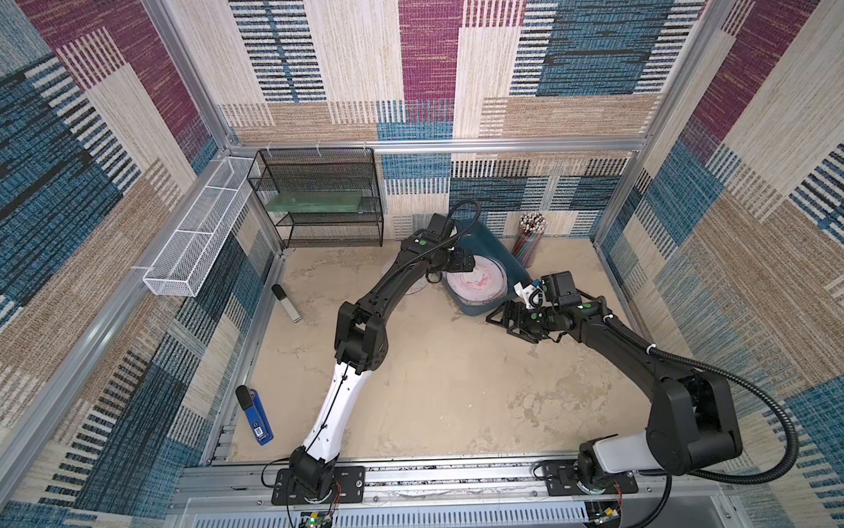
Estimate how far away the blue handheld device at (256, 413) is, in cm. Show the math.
Opposite edges: (241, 384), (270, 442)
Actual size ~ 16.1 cm
Size in the image = sqrt((270 - 241)**2 + (442 - 384)**2) = 65 px
Focal length ~ 330 px
Depth = focal length * actual size / size in the image = 330 * 16.1 / 65 = 81.7 cm
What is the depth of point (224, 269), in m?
0.946
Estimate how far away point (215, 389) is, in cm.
89.4
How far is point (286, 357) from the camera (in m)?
0.957
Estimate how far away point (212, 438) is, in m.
0.871
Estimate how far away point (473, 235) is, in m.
1.224
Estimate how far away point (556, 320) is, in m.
0.690
